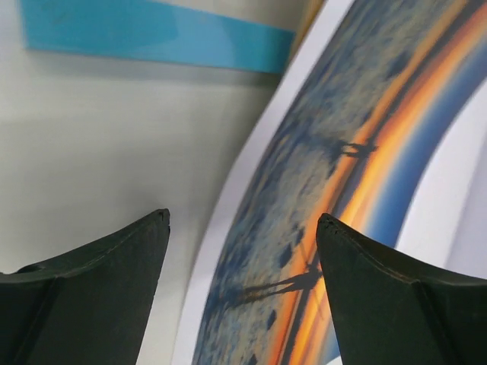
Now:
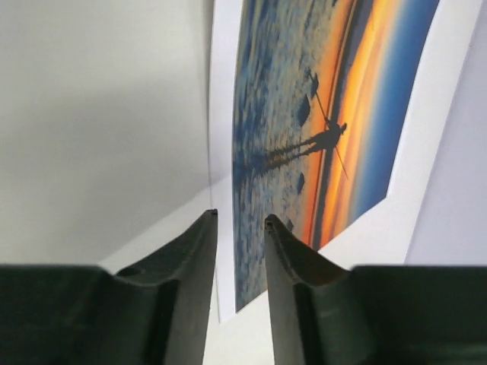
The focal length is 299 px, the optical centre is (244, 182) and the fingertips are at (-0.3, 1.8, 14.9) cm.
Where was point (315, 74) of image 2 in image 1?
[302, 227]
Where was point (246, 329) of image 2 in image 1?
out of view
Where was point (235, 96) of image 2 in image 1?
[226, 242]
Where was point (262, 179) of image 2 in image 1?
[233, 312]
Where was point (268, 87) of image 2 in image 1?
[257, 236]
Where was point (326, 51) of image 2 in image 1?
[315, 210]
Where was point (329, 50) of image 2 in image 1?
[319, 209]
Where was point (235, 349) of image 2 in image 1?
out of view
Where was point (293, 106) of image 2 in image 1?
[276, 251]
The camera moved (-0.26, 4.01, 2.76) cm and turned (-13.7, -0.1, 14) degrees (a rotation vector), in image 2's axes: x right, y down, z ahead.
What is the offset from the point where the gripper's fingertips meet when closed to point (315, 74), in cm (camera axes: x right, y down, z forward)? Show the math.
Match in image 1: (302, 227)
Lens distortion: small
With the camera's turn undone = (302, 227) rotated by (13.7, 0.1, -14) degrees = (303, 140)
Parallax in y = 140 - 74 = 66 px
Pixels from centre = 140 - 182 = -42 px
Depth = (focal length * move down - pixels from centre * move ahead) / parallax = (299 * 4.01 - (-42) * 2.76) / 66 = (1198.99 - (-115.92)) / 66 = 1314.91 / 66 = 19.9 cm
Right of the camera = (x - centre x) * depth / focal length = (315 - 244) * 19.9 / 299 = 4.7 cm
Down from the camera = (y - centre y) * depth / focal length = (74 - 182) * 19.9 / 299 = -7.2 cm
Offset = (right, down, depth) - fingertips = (4.7, -7.2, 19.9) - (-0.3, 1.8, 14.9) = (5.0, -9.0, 5.0) cm
Between the fingers? no
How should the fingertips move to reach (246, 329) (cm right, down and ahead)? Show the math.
Match in image 1: out of view, so can't triangulate
Depth by eye: about 25.8 cm
Right of the camera = (x - centre x) * depth / focal length = (246 - 244) * 25.8 / 299 = 0.2 cm
Down from the camera = (y - centre y) * depth / focal length = (329 - 182) * 25.8 / 299 = 12.7 cm
Offset = (right, down, depth) - fingertips = (0.2, 12.7, 25.8) - (-0.3, 1.8, 14.9) = (0.5, 10.9, 10.9) cm
Between the fingers? no
